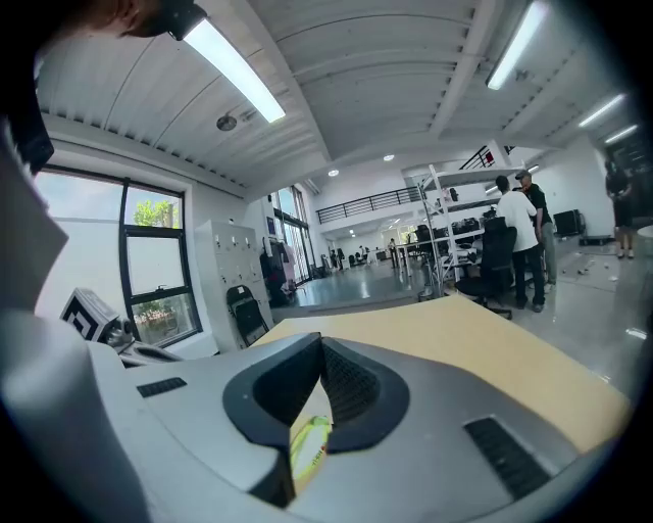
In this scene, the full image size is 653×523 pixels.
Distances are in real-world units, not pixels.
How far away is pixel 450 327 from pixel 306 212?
4.379 metres

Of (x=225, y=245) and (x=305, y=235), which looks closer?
(x=225, y=245)

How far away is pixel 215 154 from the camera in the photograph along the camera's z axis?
158.6 cm

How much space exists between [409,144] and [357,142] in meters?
0.836

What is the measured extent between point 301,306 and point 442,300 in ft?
7.266

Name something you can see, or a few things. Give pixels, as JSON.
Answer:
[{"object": "daylit window", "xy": [154, 268]}]

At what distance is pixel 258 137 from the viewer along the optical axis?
155.8 centimetres

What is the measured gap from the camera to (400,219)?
4225 mm

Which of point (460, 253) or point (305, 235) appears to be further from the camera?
point (305, 235)

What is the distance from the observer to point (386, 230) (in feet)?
14.356

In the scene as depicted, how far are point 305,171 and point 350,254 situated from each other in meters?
2.936

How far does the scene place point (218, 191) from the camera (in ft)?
7.038

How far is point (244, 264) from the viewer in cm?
200.4

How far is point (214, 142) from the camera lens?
1.379 metres

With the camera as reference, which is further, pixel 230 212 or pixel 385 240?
pixel 385 240

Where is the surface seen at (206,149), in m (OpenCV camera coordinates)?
(-1.526, -1.456, 1.430)

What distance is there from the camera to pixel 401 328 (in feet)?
1.705

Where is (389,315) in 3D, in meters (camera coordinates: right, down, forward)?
(0.298, 0.244, 0.661)
